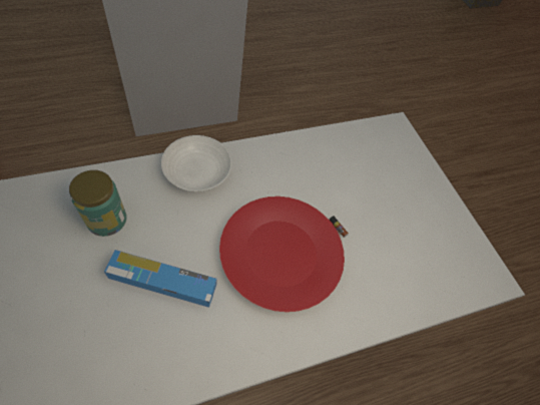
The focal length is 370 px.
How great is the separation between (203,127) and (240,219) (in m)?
1.357

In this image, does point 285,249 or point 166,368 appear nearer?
point 166,368

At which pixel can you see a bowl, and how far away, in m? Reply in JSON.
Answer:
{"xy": [196, 163], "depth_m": 0.843}

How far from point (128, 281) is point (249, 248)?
0.238 metres

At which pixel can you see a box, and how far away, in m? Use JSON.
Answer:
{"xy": [161, 278], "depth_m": 0.660}

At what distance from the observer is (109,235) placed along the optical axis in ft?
2.358

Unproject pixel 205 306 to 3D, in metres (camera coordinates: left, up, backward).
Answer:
(0.118, -0.190, -0.677)

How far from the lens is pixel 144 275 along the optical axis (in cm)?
65.8

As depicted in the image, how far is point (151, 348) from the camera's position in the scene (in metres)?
0.629

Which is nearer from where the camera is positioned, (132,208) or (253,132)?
(132,208)

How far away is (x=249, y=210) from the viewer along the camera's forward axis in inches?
30.90

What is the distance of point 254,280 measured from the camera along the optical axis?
2.340 feet

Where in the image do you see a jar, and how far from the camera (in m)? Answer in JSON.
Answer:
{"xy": [98, 203], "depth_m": 0.630}

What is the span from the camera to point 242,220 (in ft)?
2.534

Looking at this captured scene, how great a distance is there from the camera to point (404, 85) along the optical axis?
2.431 metres

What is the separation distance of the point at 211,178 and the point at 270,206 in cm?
14.5

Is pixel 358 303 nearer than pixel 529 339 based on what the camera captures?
Yes

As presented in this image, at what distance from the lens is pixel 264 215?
2.595 ft

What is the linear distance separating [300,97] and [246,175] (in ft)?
4.992

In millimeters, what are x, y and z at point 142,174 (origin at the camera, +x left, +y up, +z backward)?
(280, 61, -812)

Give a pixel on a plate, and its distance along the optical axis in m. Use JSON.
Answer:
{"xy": [282, 254], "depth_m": 0.754}
